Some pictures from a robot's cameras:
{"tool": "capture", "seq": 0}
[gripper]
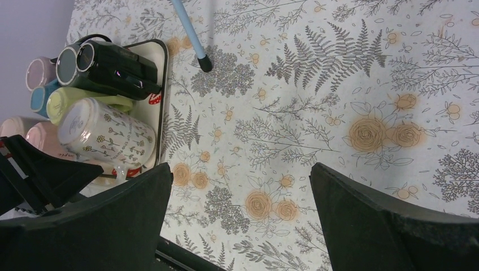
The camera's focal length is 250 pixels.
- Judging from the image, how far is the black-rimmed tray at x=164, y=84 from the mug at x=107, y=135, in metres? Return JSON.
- {"answer_m": 0.131}
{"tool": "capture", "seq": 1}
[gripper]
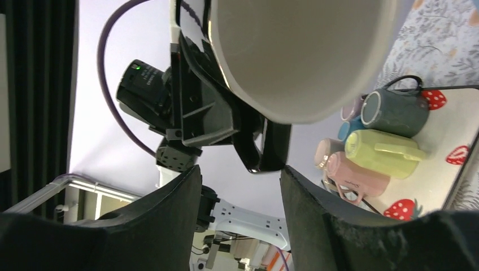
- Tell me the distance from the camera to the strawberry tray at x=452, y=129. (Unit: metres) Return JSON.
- {"answer_m": 0.395}
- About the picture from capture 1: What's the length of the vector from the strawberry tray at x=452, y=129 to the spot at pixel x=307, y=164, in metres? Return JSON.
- {"answer_m": 0.489}
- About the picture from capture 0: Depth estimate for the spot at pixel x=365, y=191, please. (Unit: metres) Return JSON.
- {"answer_m": 0.097}
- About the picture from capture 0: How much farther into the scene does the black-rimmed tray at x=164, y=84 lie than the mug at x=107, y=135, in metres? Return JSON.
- {"answer_m": 0.069}
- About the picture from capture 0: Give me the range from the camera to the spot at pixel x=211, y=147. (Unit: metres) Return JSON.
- {"answer_m": 0.394}
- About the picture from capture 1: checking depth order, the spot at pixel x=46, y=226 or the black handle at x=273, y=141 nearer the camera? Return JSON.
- {"answer": "spot at pixel x=46, y=226"}
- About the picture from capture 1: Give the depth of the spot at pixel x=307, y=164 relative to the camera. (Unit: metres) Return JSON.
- {"answer_m": 0.858}
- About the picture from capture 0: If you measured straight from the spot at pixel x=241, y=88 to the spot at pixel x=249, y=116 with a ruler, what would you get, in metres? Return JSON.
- {"answer_m": 0.047}
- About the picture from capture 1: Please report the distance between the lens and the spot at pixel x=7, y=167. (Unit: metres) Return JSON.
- {"answer_m": 1.929}
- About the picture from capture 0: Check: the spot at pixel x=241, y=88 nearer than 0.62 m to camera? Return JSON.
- {"answer": true}
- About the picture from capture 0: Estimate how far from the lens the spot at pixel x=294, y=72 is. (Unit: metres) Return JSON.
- {"answer_m": 0.347}
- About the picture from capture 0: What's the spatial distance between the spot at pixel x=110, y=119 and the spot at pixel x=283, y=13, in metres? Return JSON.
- {"answer_m": 0.306}
